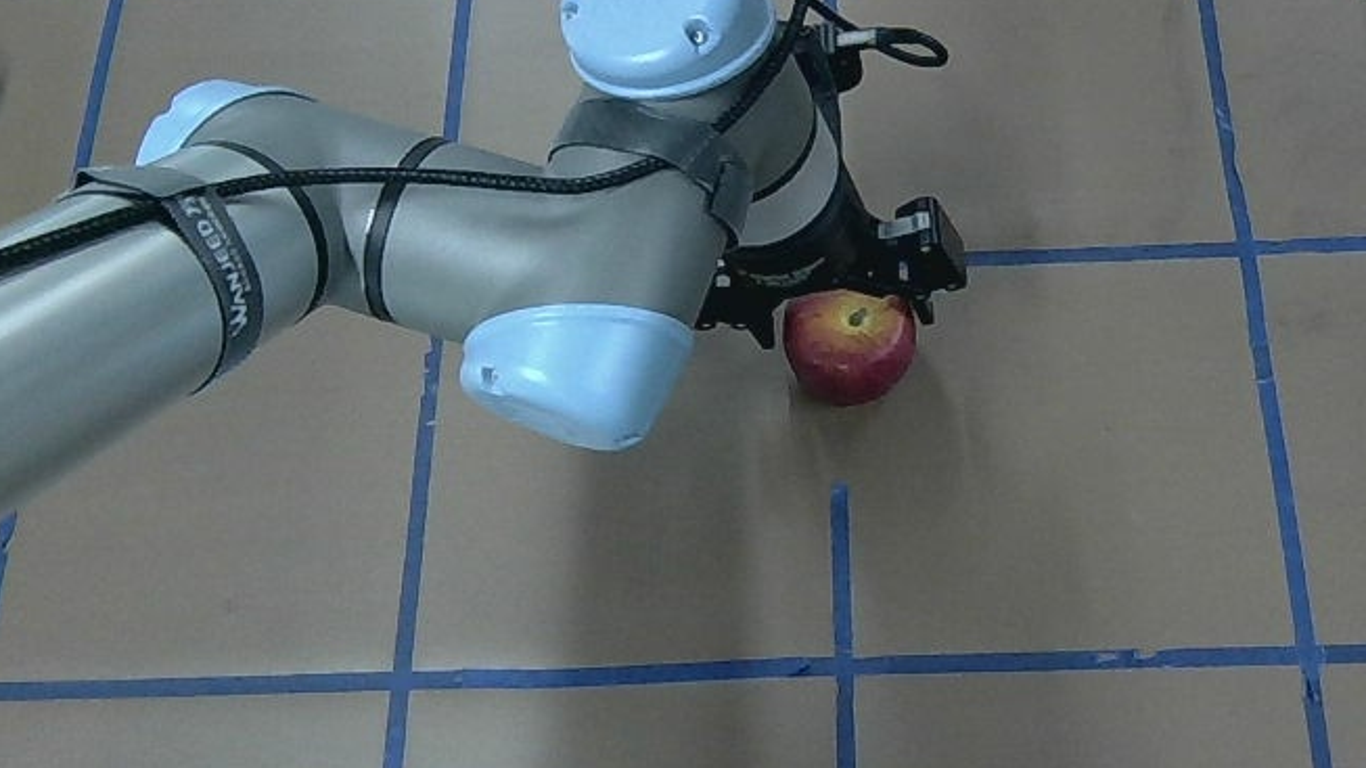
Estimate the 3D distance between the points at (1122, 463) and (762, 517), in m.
0.205
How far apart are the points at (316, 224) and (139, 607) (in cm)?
40.9
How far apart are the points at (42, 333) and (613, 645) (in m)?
0.441
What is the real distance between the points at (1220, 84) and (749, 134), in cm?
46.2
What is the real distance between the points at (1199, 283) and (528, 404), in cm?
47.8
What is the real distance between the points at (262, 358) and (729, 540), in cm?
30.6
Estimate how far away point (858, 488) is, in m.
0.828
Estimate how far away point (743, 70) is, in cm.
55.0
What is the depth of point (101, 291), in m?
0.433
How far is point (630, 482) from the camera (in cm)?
83.4
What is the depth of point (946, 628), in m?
0.791
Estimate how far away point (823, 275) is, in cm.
69.4
